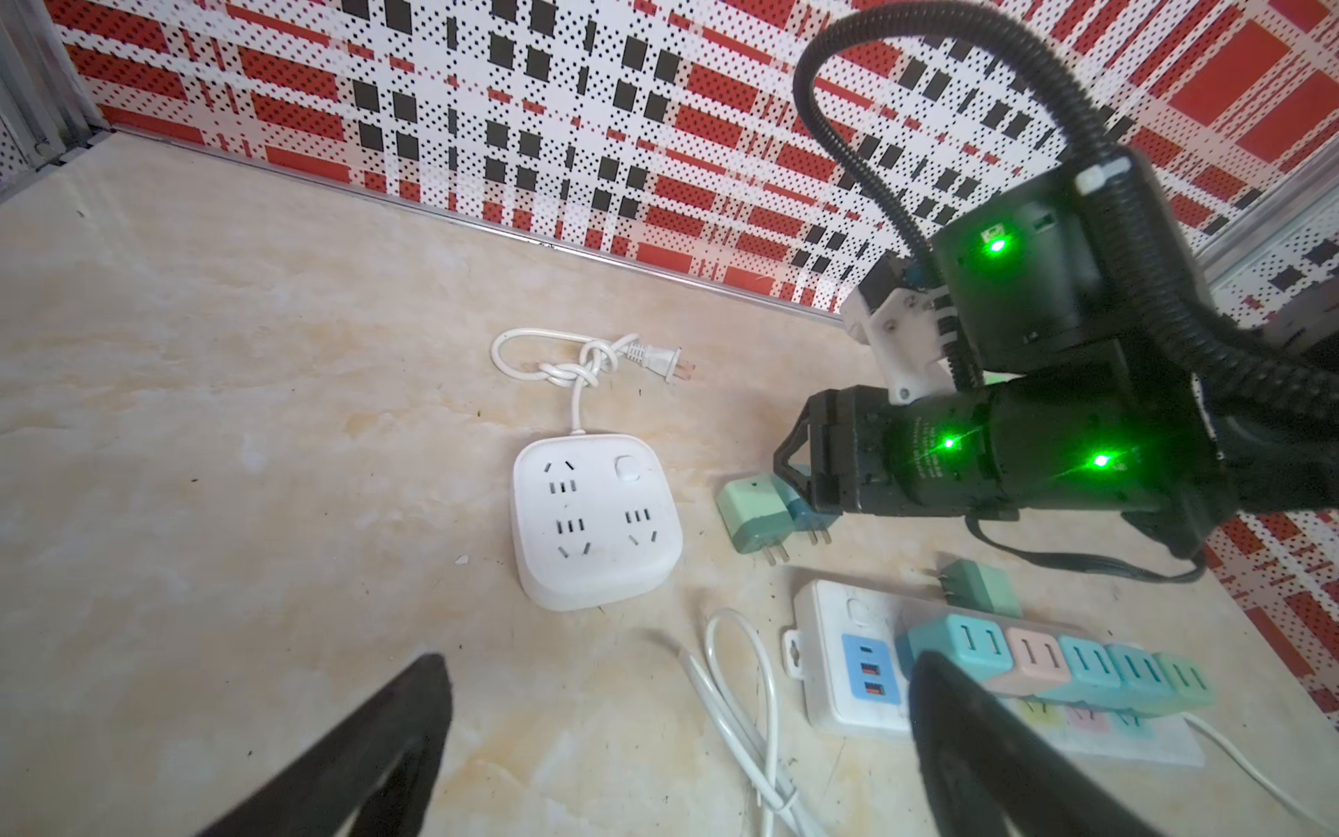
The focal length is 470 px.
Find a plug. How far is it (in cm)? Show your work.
Location: (750, 507)
Edges: (729, 534), (787, 510)
Apparent size = sqrt((787 - 729)^2 + (534 - 510)^2) = 63 px
Physical size ≈ 4.5 cm
Depth = focal length * physical size / apparent size = 470 * 4.5 / 63 = 33.6 cm
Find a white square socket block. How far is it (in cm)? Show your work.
Location: (597, 533)
Edges: (581, 435), (608, 603)
Apparent size = sqrt((608 - 581)^2 + (603 - 435)^2) = 170 px
Physical size ≈ 10.0 cm
Depth = focal length * physical size / apparent size = 470 * 10.0 / 170 = 27.6 cm
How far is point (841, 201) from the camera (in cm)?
54.6
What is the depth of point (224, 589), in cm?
22.7
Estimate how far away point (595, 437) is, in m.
0.319
